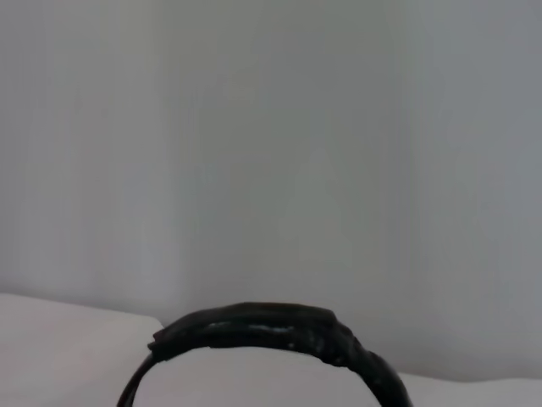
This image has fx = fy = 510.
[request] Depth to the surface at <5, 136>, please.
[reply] The surface at <5, 136> sits about 0.697 m away.
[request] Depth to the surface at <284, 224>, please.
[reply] The surface at <284, 224> sits about 0.500 m away.
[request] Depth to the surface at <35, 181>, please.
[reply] The surface at <35, 181> sits about 0.688 m away.
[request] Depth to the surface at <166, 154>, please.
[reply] The surface at <166, 154> sits about 0.558 m away.
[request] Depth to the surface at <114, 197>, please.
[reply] The surface at <114, 197> sits about 0.617 m away.
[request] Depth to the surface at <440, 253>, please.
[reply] The surface at <440, 253> sits about 0.425 m away.
